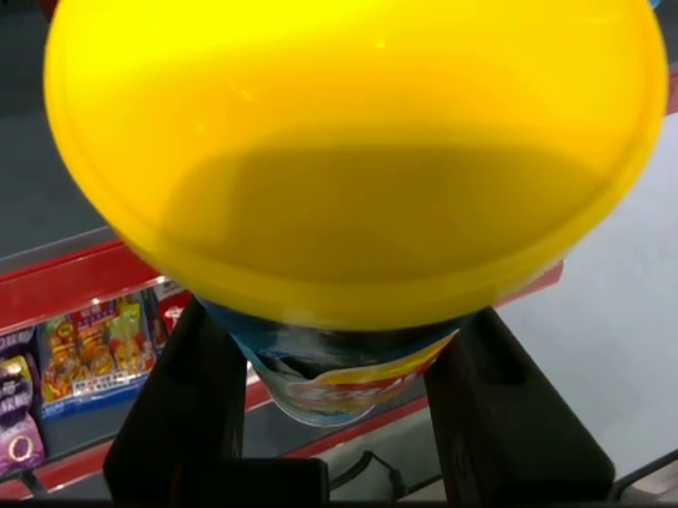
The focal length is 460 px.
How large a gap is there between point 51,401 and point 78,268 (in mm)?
427

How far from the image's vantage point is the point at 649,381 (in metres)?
1.32

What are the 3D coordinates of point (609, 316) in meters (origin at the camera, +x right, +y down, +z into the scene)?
(0.781, 0.184, 1.407)

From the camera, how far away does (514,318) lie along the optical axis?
4.399 feet

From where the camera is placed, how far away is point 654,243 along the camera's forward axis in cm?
156.0

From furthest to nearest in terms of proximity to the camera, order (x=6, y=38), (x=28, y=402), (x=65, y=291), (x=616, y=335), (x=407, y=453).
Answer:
(x=616, y=335) > (x=407, y=453) > (x=28, y=402) > (x=6, y=38) > (x=65, y=291)

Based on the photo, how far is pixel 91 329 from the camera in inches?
25.02

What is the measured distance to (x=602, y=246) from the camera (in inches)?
60.42

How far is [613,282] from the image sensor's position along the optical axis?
147.4 cm

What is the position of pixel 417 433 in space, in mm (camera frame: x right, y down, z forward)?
(187, 438, 1125)

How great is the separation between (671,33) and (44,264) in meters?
0.54

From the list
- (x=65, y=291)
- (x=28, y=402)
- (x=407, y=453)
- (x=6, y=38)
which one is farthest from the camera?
(x=407, y=453)

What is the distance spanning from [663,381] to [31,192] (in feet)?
5.10

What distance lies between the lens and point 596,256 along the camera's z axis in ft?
4.98

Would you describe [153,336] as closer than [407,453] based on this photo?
Yes

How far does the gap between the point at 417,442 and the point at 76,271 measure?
3.326 ft

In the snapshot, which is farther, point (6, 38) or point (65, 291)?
point (6, 38)

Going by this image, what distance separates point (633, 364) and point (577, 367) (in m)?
0.17

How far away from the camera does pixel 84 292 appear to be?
28.3cm

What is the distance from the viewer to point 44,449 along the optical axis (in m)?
0.57

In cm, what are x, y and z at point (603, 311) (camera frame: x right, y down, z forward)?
(76.8, 16.9, 141.2)

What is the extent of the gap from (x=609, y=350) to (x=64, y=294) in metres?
1.44

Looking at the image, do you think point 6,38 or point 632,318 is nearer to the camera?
point 6,38
